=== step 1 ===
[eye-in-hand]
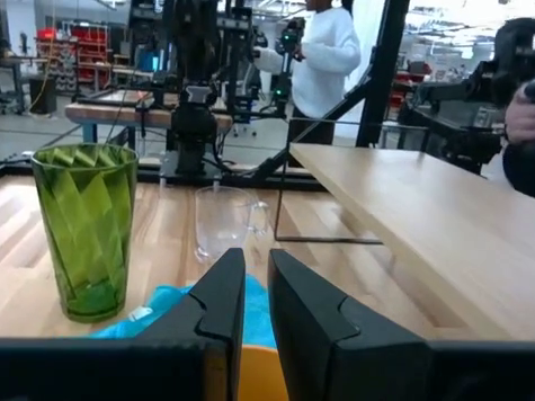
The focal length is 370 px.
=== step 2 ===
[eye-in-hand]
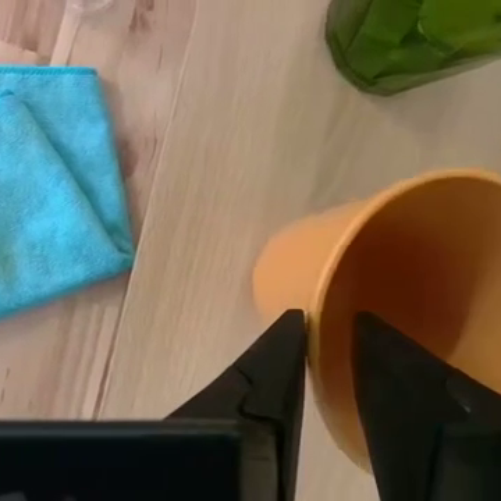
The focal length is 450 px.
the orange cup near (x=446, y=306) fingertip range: 0.073 meters.
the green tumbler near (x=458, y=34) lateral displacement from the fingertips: Right 0.047 meters.
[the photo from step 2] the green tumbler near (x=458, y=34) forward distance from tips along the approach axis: 0.077 meters.
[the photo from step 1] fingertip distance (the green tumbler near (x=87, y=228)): 0.246 meters.
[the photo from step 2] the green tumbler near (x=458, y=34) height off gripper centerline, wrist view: Up 0.074 meters.
